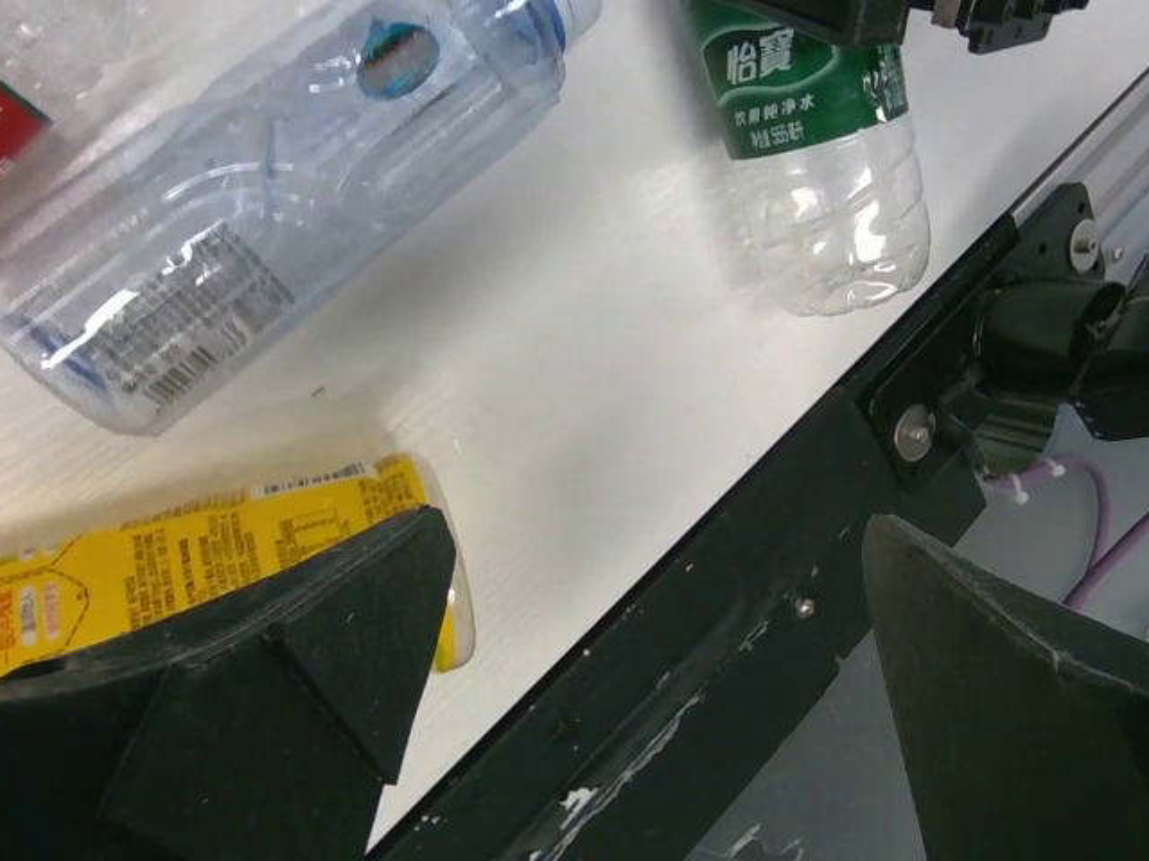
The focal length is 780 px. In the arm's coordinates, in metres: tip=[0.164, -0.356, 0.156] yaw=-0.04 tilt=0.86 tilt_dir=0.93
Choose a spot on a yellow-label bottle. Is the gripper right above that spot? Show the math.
Yellow-label bottle: pixel (124, 565)
Where the gripper would land: (436, 413)
Gap right in the picture ≈ -0.091 m
Gap up in the picture ≈ -0.022 m
Picture right, in the arm's axes = (cos(yaw), sin(yaw)) = (cos(-0.04), sin(-0.04)) = (0.999, -0.040)
Picture up, in the arm's axes = (-sin(yaw), cos(yaw)) = (0.040, 0.999)
Move = gap right × picture right + gap up × picture up = -0.091 × (0.999, -0.040) + (-0.022) × (0.040, 0.999) = (-0.092, -0.018) m
Goal = tip + move = (0.164, -0.356) + (-0.092, -0.018) = (0.072, -0.374) m
Length of the move = √((-0.092)² + (-0.018)²) = 0.094 m
Lined up (within 0.02 m)? 0.094 ≥ 0.02, so no
